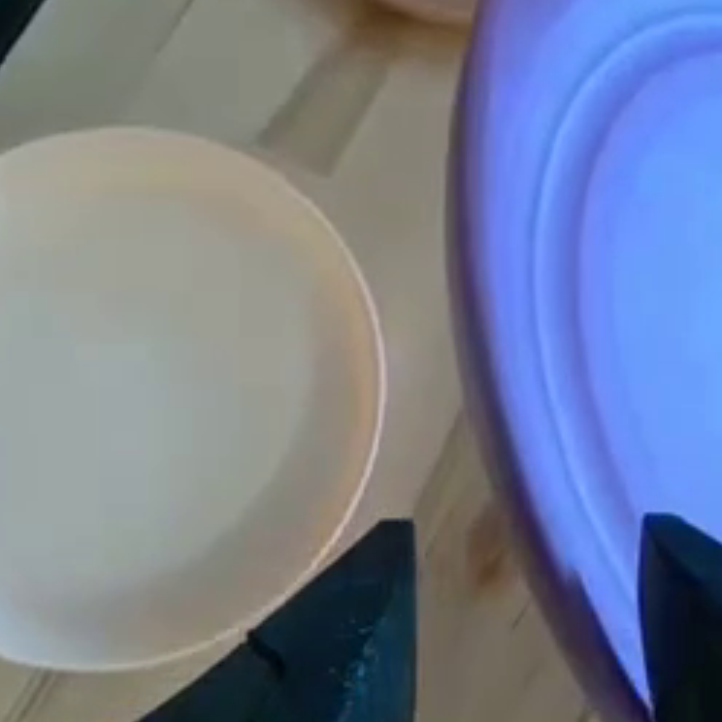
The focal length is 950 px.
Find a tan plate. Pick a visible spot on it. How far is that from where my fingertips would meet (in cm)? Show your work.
Where the fingertips would meet: pixel (534, 560), depth ≈ 10.9 cm
Tan plate: pixel (112, 368), depth ≈ 33.9 cm
Forward = object depth − fingertip depth = 33.9 − 10.9 = 23.0 cm
Right of the fingertips ≈ -12.9 cm
Down from the fingertips ≈ -3.0 cm
Distance = √(forward² + right² + down²) = √(23.0² + (-12.9)² + (-3.0)²) = 26.5 cm
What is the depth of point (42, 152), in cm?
33.6
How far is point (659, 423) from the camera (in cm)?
14.8
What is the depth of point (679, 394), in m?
0.152
